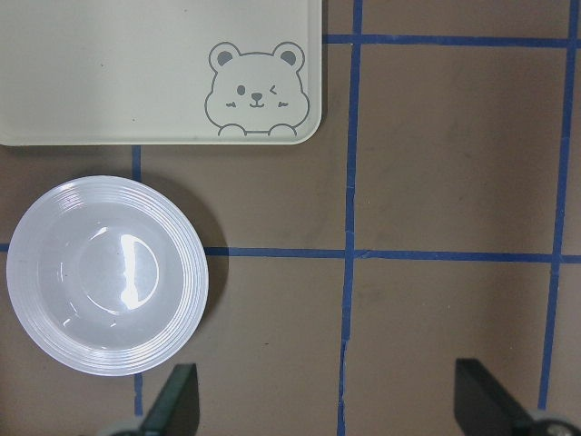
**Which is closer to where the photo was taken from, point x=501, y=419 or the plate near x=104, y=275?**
point x=501, y=419

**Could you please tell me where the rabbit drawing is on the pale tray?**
It's a bear, near the tray's lower-right corner.

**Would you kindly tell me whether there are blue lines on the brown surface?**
Yes, blue lines form a grid on the brown surface.

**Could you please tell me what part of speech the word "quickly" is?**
The word "quickly" is an adverb.

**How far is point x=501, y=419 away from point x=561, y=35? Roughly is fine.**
0.49 m

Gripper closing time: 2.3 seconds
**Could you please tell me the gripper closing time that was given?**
2.3 seconds

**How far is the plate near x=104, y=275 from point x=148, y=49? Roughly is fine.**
0.26 m

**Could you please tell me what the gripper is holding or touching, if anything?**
The gripper isn't holding or touching anything.

